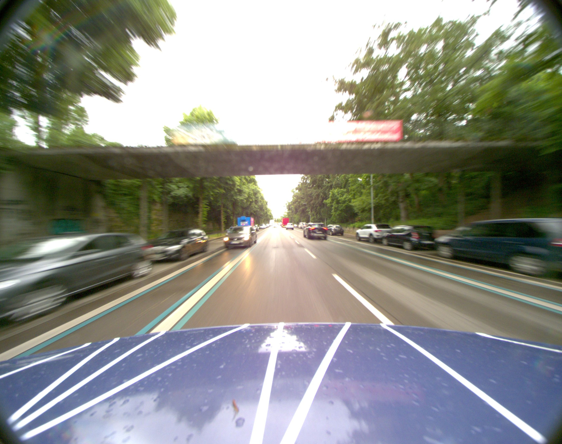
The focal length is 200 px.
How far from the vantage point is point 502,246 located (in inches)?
256

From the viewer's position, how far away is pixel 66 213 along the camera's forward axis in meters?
11.3

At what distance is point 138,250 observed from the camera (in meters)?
6.09

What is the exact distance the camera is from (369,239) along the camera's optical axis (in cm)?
1607

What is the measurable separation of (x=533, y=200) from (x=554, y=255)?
11.1 meters

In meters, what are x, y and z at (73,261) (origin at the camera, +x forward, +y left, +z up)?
(4.06, 4.29, -0.77)

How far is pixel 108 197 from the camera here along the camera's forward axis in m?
14.7

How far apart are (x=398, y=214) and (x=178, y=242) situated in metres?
27.1

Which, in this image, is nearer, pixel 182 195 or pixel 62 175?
pixel 62 175

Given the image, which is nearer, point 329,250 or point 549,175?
point 329,250

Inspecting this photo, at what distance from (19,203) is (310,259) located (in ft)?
46.8

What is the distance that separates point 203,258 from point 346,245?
33.6 ft

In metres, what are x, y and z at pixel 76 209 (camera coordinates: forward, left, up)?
(11.95, 12.43, 0.89)

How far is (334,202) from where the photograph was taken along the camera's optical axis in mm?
32540

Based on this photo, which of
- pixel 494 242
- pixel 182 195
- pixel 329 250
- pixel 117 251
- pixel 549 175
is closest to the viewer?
pixel 117 251

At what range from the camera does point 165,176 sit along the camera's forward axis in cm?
1206

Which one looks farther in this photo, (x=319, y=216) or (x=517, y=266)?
(x=319, y=216)

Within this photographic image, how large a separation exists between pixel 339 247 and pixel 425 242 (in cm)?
476

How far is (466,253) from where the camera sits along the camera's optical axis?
7.81 m

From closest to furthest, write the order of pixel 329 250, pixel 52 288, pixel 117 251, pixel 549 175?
pixel 52 288
pixel 117 251
pixel 329 250
pixel 549 175

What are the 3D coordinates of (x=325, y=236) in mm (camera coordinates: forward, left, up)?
(17302, -3788, -1060)

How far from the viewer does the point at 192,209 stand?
33.9 metres

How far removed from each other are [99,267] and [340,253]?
9593 mm
